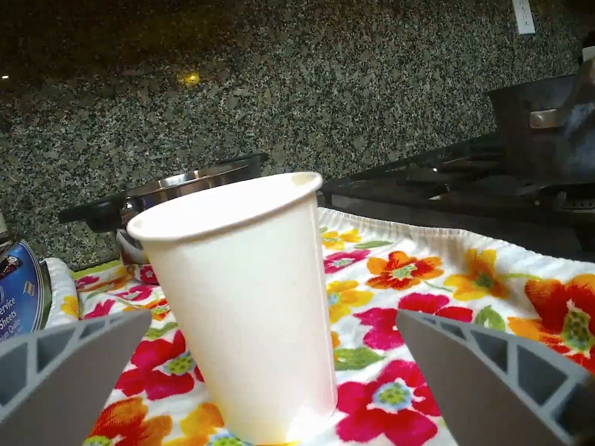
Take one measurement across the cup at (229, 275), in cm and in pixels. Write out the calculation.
Physical span ≈ 12.6 cm
Edge pixels: (223, 185), (241, 439)
Span in pixels = √((241 - 223)² + (439 - 185)²) = 255 px
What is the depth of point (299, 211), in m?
0.138
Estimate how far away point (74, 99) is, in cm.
55.3
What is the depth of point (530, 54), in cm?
88.1
